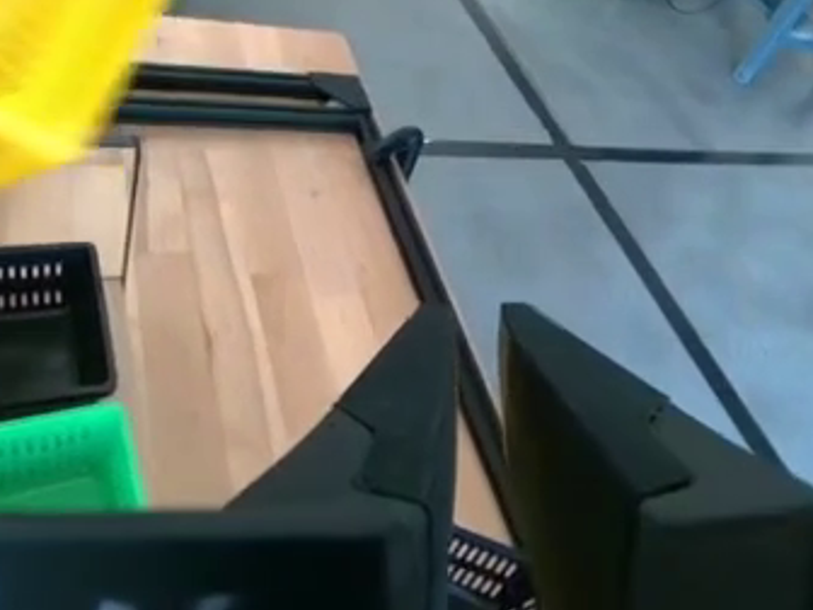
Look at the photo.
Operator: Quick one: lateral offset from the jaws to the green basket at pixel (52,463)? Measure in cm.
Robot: Maybe 21.1 centimetres left.
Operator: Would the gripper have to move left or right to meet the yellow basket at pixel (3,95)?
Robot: My answer: left.
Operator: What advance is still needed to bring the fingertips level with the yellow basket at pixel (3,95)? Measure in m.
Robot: Estimated 0.154 metres.
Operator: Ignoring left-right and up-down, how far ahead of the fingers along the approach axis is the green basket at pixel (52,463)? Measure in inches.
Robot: Something like 10.3 inches.
